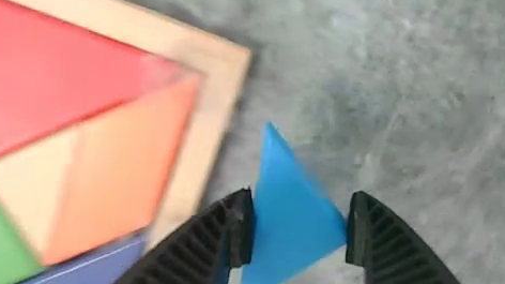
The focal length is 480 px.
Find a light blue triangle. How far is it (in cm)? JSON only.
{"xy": [286, 221], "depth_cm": 12.2}
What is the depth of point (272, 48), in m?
0.14
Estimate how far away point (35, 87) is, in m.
0.13
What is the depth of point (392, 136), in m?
0.15
